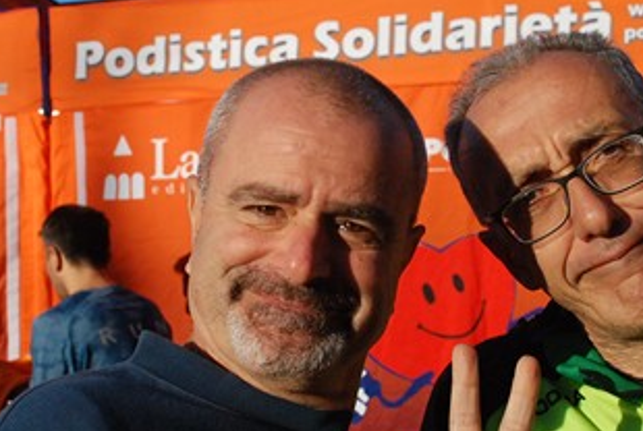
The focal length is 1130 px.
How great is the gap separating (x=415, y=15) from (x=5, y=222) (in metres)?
1.64

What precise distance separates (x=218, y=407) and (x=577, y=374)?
1.90 feet

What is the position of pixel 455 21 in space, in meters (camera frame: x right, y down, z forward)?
(0.44, -0.64, 3.71)

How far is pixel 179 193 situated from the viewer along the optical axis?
4.00 meters

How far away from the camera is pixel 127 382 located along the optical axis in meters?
1.29

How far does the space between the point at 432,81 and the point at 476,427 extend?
244cm

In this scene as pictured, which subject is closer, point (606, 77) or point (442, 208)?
point (606, 77)

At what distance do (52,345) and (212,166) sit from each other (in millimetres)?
2037

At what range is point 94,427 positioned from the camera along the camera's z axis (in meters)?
1.17

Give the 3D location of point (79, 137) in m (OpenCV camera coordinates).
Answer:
(-0.86, -0.28, 4.02)

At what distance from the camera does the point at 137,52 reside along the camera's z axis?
395cm

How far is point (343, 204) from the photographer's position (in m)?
1.41

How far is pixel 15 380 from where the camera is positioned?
12.2 ft

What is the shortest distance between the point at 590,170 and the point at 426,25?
7.25ft

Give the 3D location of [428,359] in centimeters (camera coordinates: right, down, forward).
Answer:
(36, 48, 375)

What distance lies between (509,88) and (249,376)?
0.62 meters

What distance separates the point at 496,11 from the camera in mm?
3658

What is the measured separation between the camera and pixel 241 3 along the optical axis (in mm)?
3869

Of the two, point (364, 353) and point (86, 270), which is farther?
point (86, 270)

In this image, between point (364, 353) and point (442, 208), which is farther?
point (442, 208)

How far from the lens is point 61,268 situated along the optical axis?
141 inches

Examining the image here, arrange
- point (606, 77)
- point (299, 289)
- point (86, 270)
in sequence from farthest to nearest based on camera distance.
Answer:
point (86, 270) > point (606, 77) > point (299, 289)

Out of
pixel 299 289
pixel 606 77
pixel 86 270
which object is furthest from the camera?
pixel 86 270
